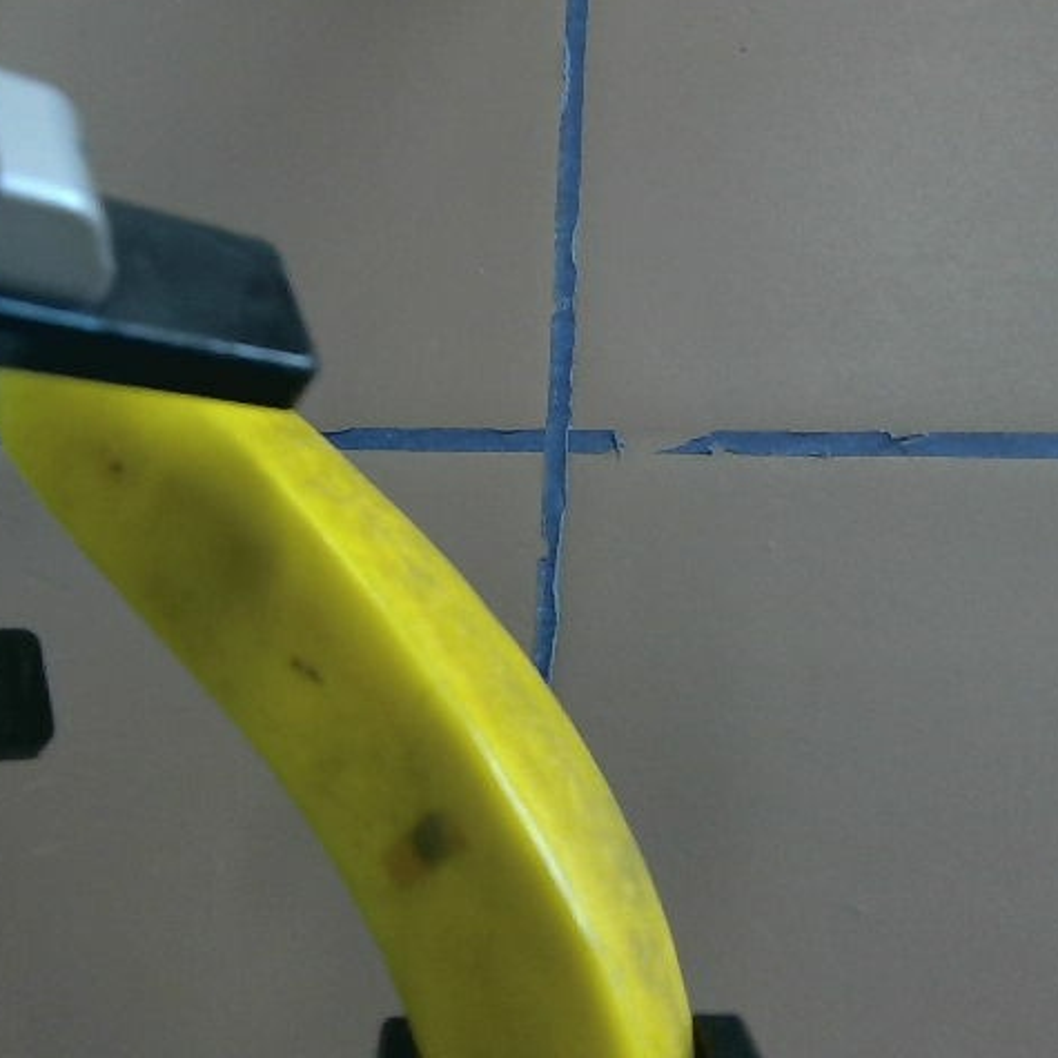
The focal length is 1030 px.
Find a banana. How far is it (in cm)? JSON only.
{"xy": [462, 811], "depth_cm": 11.2}
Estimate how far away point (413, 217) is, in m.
0.452
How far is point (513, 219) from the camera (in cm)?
44.3
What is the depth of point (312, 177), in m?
0.467
